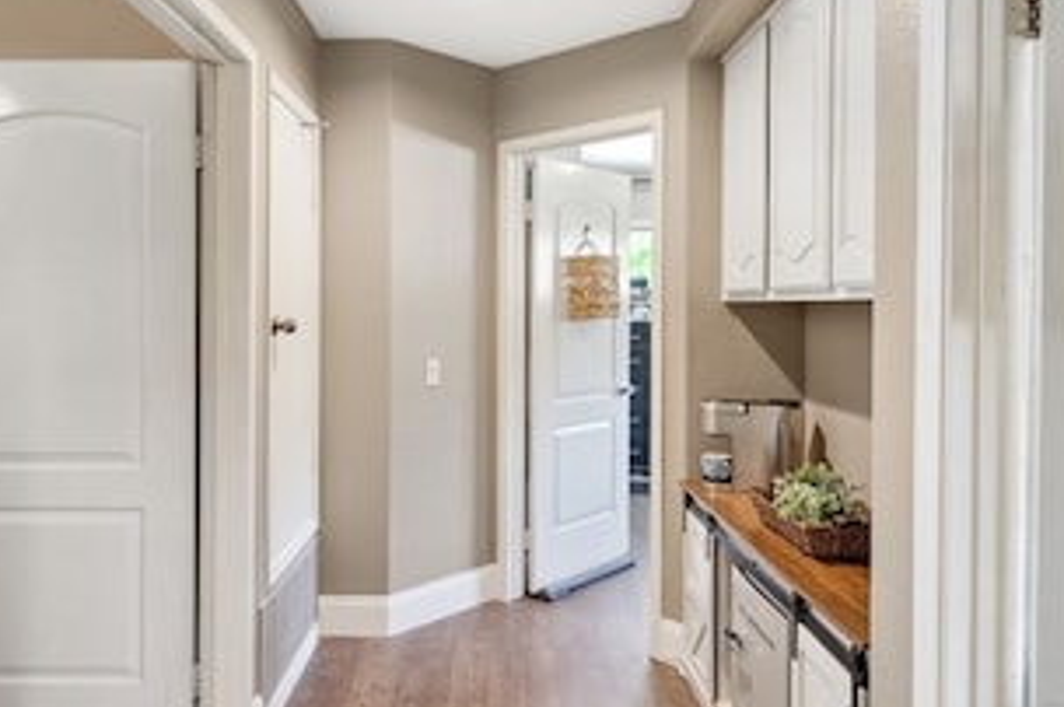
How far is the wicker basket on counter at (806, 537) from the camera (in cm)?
210.9
